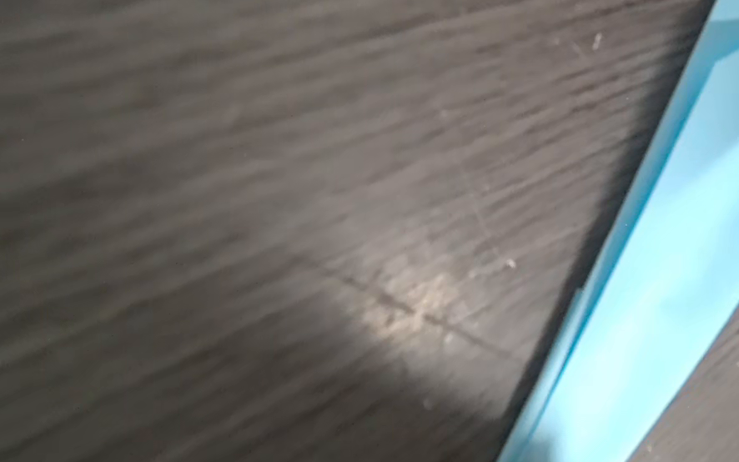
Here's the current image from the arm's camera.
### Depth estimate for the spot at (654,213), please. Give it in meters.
0.085 m

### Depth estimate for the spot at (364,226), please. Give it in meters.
0.068 m

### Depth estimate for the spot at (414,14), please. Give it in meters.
0.062 m

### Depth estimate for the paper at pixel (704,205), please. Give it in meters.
0.089 m

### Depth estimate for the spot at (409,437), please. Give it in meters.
0.081 m

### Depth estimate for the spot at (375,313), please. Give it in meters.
0.073 m

